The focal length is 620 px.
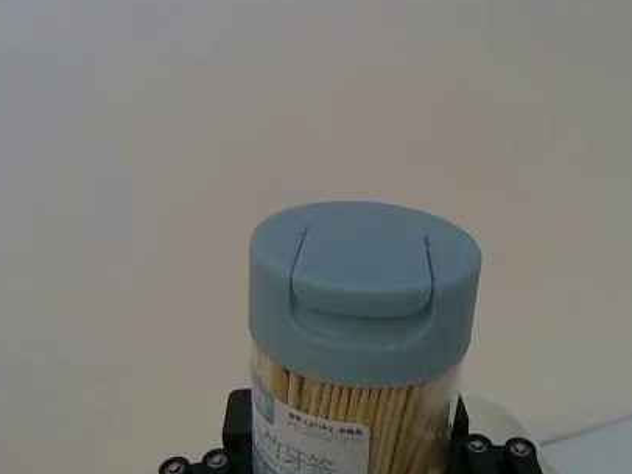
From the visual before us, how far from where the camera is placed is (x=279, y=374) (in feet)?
0.375

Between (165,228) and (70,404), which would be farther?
(70,404)

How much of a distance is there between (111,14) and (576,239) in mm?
263

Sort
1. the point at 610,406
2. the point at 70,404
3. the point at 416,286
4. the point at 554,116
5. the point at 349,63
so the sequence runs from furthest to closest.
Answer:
the point at 610,406 > the point at 70,404 > the point at 554,116 > the point at 349,63 > the point at 416,286

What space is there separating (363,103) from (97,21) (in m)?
0.123

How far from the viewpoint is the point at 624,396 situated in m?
0.392

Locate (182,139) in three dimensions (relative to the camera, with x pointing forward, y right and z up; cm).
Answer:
(28.3, -6.1, 4.5)

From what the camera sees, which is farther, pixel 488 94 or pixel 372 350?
pixel 488 94

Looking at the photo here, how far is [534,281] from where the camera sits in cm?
34.4

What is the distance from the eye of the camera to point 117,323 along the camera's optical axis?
1.034 ft

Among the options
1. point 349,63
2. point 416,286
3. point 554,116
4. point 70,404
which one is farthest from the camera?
point 70,404

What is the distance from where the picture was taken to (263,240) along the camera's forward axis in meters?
0.119

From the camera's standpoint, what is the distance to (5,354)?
12.30 inches

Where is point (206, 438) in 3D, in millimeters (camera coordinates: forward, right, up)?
(352, -62, -114)

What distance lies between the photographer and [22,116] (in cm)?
26.9

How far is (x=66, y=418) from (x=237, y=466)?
0.755ft

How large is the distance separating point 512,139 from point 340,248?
21.8 centimetres

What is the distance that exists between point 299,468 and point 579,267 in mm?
274

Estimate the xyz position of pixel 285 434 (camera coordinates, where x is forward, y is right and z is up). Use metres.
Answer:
(0.119, -0.006, -0.038)

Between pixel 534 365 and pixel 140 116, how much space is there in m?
0.266

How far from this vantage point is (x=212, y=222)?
30.1 cm

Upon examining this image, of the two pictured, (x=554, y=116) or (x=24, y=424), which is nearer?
(x=554, y=116)

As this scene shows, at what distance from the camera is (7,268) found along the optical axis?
29.5 centimetres
